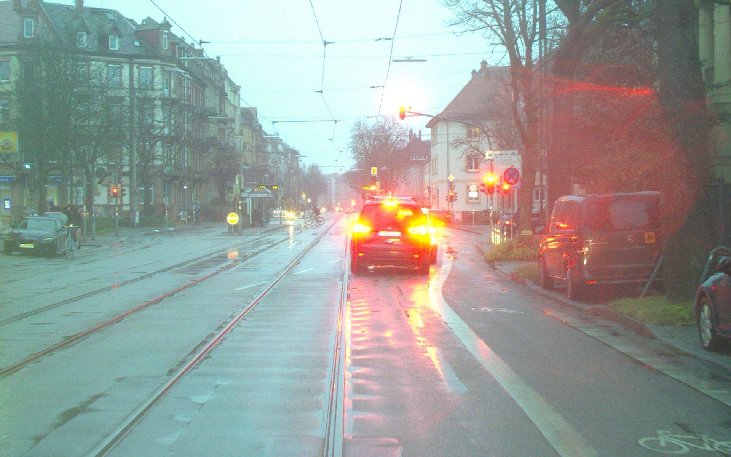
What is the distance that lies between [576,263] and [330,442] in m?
15.1

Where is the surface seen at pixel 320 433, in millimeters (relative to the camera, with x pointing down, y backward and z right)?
(1412, -8824, -287)

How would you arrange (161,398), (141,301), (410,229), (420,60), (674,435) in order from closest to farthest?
(674,435) → (161,398) → (141,301) → (410,229) → (420,60)

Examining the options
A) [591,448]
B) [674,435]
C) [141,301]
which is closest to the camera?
[591,448]

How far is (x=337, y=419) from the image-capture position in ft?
30.9

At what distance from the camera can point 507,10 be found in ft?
129

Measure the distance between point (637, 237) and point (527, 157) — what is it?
2600 centimetres

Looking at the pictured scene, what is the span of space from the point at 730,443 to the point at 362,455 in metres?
2.71

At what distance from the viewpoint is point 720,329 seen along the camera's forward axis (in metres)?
14.5

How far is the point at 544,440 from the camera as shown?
8.67 meters

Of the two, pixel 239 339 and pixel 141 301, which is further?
pixel 141 301

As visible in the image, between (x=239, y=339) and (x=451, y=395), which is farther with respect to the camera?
(x=239, y=339)

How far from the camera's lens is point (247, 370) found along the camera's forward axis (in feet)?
40.4

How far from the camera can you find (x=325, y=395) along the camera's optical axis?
10709 millimetres

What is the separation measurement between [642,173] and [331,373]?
2988cm

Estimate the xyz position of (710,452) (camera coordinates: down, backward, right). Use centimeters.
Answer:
(150, -864, 230)

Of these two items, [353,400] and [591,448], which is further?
[353,400]

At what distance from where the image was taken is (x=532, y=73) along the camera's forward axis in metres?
40.4

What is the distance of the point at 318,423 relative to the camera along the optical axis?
9300 millimetres

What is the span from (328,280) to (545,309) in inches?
288

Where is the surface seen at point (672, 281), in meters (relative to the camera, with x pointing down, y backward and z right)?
(0.97, -22.15, 5.25)

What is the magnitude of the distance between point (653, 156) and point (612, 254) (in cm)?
1939

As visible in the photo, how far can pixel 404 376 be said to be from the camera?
12.0 m
